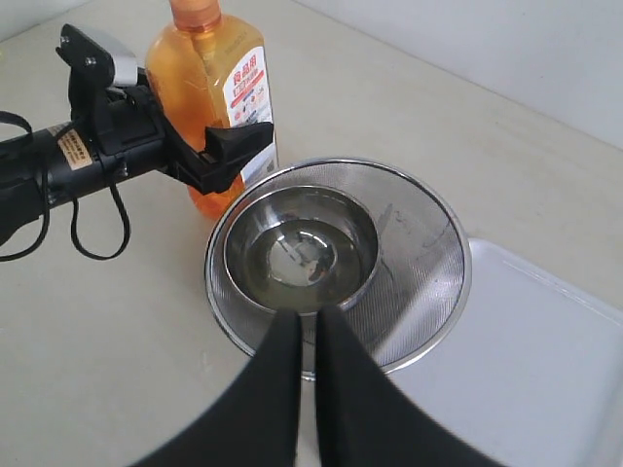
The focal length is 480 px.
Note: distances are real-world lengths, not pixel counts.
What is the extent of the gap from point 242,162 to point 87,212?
0.234 meters

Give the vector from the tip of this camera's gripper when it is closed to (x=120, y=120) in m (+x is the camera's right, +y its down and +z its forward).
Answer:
(-0.132, -0.097, 0.218)

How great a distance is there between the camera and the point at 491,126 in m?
0.592

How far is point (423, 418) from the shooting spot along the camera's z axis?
72 mm

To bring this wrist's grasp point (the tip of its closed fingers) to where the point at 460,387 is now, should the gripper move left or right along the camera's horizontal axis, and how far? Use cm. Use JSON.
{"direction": "right", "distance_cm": 12.4}

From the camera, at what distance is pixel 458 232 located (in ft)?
1.320

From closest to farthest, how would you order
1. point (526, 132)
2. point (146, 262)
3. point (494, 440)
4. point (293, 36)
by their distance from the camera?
1. point (494, 440)
2. point (146, 262)
3. point (526, 132)
4. point (293, 36)

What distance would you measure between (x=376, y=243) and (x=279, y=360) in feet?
1.076

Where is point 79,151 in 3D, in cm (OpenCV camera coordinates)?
(-15.6, -4.2, 32.7)

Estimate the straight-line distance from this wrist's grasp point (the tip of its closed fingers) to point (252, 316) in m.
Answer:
0.269

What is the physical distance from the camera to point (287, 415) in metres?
0.072

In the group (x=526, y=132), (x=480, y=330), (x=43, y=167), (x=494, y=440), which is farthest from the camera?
(x=526, y=132)

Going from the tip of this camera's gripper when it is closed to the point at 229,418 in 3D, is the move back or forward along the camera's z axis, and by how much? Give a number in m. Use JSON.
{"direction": "back", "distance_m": 0.050}

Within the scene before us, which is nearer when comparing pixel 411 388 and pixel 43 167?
pixel 43 167

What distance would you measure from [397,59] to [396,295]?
0.380 metres

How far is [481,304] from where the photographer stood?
442mm

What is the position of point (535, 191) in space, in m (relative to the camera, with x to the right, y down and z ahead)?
(0.245, -0.025, 0.526)

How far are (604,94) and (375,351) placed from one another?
383 millimetres

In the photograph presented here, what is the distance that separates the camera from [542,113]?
0.598 metres

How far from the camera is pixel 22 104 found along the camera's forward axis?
2.128 ft

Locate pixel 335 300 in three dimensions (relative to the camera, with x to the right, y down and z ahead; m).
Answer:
(0.021, 0.073, 0.405)

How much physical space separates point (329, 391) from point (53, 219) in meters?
0.523

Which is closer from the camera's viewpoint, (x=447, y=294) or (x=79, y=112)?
(x=79, y=112)

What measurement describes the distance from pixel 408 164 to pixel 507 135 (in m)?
0.132

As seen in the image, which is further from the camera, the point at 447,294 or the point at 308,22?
the point at 308,22

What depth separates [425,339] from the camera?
1.182ft

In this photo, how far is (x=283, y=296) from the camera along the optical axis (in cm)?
41.5
